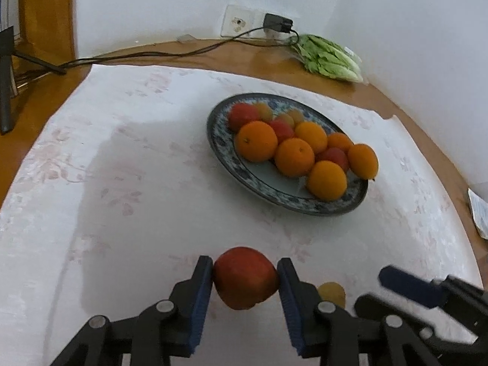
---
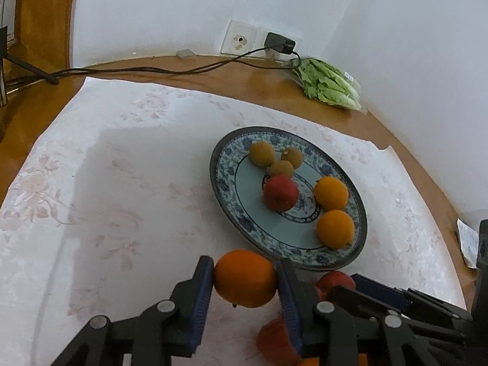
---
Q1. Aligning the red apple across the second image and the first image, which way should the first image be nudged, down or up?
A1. up

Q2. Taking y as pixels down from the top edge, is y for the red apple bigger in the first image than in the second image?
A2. yes

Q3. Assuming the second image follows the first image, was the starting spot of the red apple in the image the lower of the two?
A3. yes

